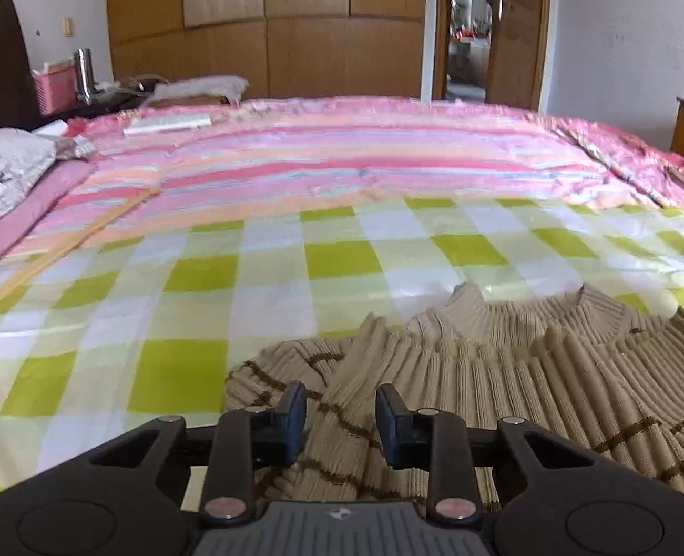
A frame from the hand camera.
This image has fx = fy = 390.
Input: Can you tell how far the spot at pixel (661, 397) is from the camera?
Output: It's 178 millimeters away.
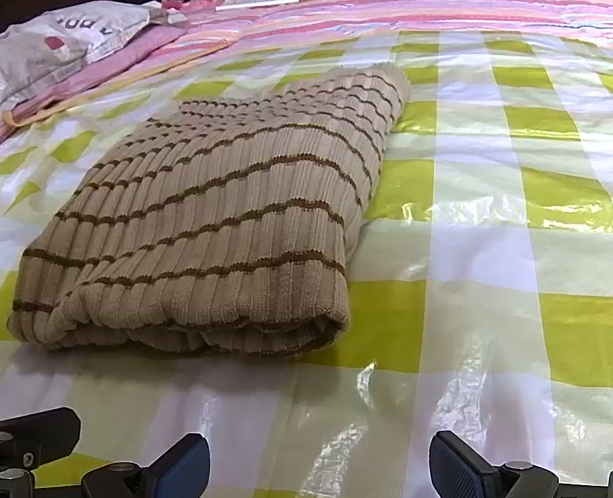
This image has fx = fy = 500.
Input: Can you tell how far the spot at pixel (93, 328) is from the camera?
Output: It's 234 millimeters away.
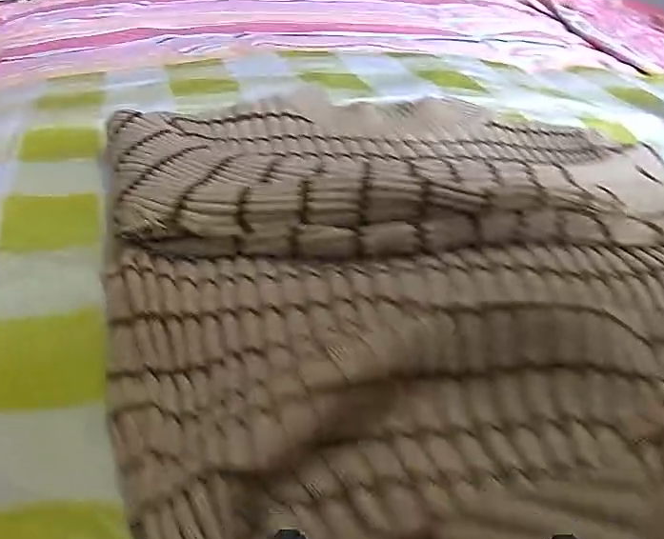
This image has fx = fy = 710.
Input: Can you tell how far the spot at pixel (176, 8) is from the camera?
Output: It's 910 millimeters away.
